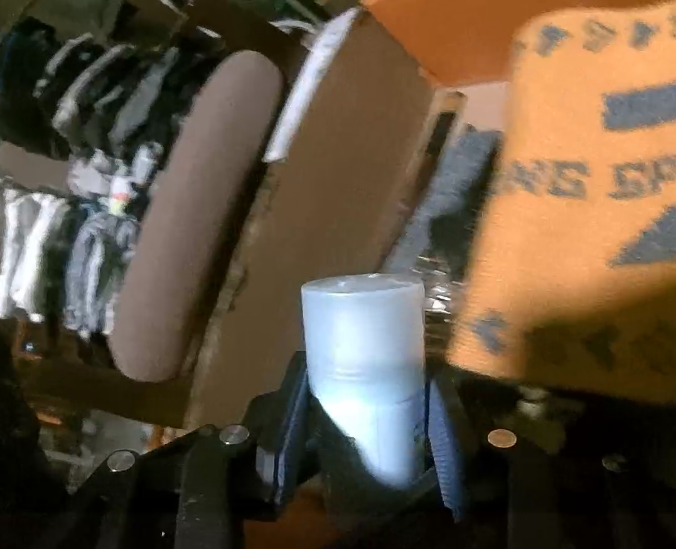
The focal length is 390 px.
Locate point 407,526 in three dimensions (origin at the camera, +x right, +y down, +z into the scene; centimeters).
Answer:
(1.7, 6.7, 8.5)

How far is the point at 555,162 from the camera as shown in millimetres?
95

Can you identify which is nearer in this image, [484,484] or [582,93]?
[484,484]

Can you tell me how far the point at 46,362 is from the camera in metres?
0.58

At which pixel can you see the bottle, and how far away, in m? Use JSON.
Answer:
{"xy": [370, 348], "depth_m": 0.093}

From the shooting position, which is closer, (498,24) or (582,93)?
(582,93)

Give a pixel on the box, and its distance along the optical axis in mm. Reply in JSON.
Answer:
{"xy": [351, 197], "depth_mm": 227}

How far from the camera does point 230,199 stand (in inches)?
27.82

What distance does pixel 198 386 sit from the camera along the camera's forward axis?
0.19 meters

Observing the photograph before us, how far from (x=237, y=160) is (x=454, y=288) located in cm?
62.8

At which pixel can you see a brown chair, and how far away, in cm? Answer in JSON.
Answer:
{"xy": [194, 235], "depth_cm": 67.2}

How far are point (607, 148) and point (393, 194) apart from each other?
16.7cm

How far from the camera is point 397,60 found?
9.01 inches

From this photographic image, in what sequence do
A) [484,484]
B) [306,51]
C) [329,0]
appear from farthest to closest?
[329,0], [306,51], [484,484]

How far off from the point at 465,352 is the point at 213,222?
65.3 cm

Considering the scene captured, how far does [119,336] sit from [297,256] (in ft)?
2.00

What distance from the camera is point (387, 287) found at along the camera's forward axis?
9.6 centimetres

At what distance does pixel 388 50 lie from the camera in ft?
0.73

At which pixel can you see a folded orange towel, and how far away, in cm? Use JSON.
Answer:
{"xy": [640, 197], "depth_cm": 7.7}

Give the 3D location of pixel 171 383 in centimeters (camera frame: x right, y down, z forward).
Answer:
(-33.9, 22.0, 71.1)

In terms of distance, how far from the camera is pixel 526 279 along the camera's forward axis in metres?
0.10
